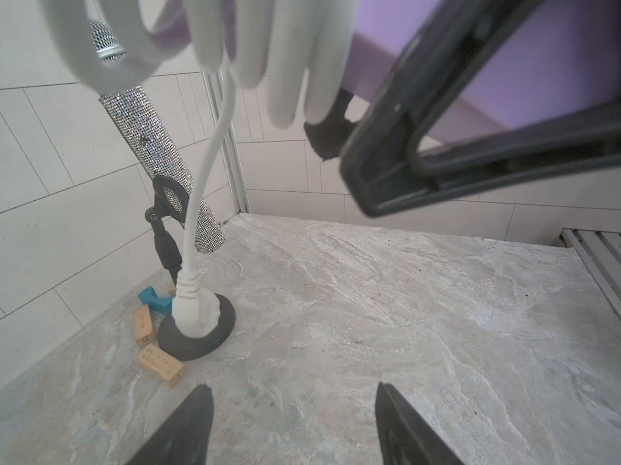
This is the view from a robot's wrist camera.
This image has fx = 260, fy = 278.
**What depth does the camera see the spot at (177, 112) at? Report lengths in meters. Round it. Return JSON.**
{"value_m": 0.56}

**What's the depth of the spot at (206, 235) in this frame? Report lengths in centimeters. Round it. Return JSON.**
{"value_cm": 32}

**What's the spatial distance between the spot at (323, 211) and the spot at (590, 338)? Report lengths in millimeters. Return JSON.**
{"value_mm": 499}

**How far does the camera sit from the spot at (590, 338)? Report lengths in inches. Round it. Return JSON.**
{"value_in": 13}

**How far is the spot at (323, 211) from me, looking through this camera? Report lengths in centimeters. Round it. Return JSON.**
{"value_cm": 69}

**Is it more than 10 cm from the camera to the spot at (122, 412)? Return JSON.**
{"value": true}

